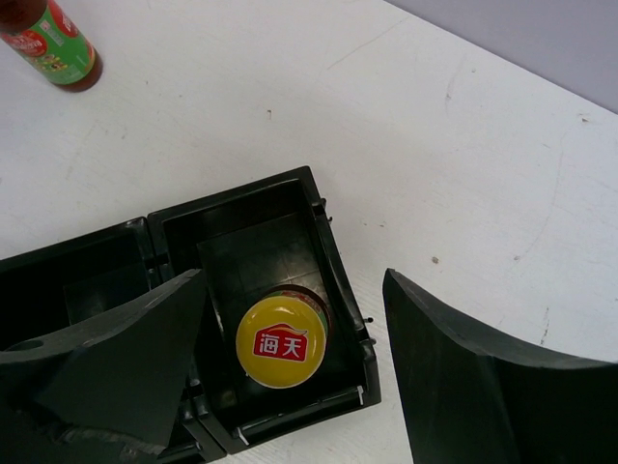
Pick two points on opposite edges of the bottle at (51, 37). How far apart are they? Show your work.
Physical size: about 5.0 cm
Edge pixels: (30, 62), (68, 18)
Size in the image = sqrt((68 - 30)^2 + (62 - 18)^2) = 58 px
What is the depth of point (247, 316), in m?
0.140
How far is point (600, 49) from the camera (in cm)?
32.3
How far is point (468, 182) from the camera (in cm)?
35.0
